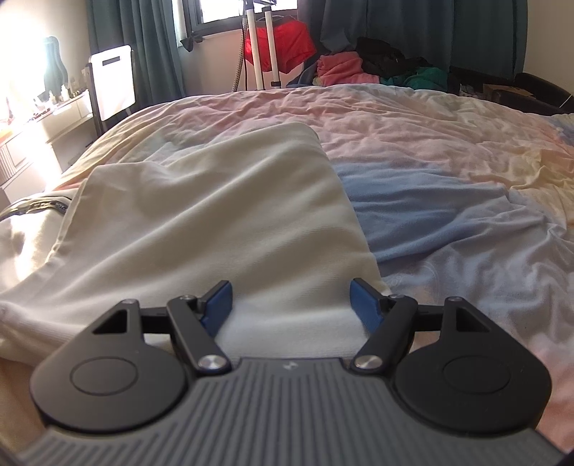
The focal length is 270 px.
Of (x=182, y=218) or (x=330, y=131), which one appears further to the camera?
(x=330, y=131)

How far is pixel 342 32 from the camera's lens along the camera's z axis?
1.239 meters

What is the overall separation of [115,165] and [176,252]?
0.158m

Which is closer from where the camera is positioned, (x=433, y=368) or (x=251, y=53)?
(x=433, y=368)

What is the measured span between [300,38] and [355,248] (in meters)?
1.248

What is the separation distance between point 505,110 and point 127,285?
87.5cm

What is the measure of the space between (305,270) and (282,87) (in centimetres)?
136.5

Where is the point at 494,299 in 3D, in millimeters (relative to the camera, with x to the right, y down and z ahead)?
(155, 60, 156)

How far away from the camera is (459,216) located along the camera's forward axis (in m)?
0.238

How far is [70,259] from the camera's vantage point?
18.3 centimetres

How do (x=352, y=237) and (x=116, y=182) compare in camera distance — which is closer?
(x=352, y=237)

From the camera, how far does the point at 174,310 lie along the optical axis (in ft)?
0.272

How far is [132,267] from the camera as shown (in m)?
0.172

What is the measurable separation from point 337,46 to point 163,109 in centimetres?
117.5

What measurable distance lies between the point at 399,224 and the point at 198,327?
204 millimetres

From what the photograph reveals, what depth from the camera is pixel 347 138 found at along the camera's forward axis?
388 millimetres

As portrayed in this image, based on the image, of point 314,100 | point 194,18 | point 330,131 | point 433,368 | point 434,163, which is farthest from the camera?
point 194,18

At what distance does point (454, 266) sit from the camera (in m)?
0.187

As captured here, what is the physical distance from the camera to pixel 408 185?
0.275 metres

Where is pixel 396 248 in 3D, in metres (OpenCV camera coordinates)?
(0.086, 0.023, 0.209)

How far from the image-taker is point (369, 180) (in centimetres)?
29.2

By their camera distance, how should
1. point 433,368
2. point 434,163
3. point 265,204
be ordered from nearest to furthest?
point 433,368, point 265,204, point 434,163

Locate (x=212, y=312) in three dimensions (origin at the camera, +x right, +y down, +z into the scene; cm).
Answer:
(-3.3, 3.8, 10.3)
